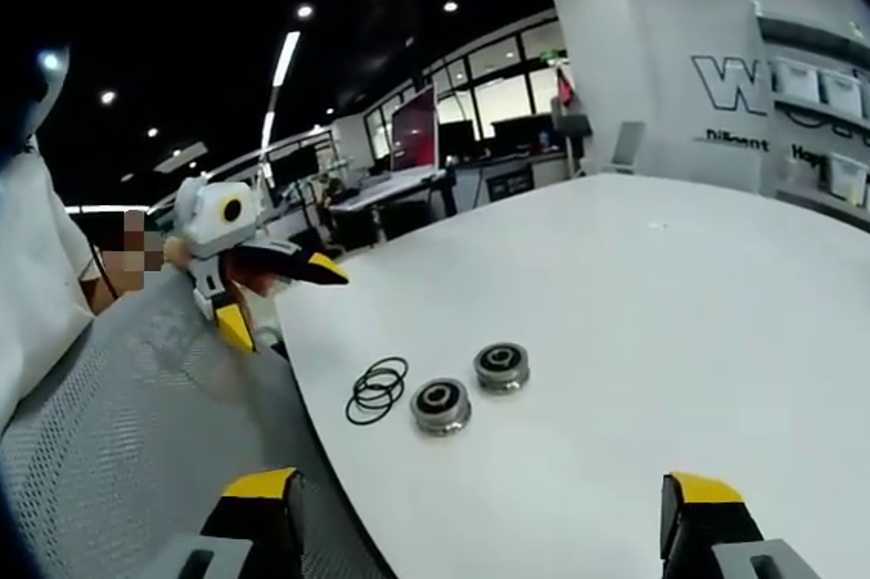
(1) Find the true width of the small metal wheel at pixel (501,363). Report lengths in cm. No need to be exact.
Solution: roughly 4 centimetres
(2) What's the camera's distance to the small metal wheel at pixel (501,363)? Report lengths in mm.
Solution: roughly 237 millimetres
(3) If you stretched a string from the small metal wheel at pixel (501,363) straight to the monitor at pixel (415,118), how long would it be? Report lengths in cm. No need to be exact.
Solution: roughly 79 centimetres
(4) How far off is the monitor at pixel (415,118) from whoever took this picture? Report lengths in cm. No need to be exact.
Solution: roughly 74 centimetres
